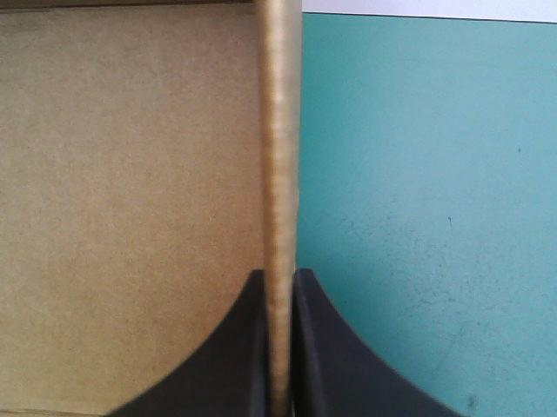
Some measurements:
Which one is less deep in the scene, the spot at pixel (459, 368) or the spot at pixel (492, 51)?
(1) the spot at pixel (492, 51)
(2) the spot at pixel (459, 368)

(2) the spot at pixel (459, 368)

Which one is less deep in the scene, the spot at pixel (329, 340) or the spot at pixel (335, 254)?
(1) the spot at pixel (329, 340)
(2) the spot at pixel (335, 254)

(1) the spot at pixel (329, 340)

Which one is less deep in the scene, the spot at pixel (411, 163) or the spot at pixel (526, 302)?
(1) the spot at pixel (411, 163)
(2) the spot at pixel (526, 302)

(2) the spot at pixel (526, 302)

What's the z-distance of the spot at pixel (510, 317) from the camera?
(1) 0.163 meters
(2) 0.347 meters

(2) 0.347 meters

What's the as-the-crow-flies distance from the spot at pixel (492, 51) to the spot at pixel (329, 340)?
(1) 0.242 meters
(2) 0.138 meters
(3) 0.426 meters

(3) 0.426 meters

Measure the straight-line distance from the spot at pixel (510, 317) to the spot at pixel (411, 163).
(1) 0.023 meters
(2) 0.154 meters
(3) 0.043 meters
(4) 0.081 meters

(2) 0.154 meters

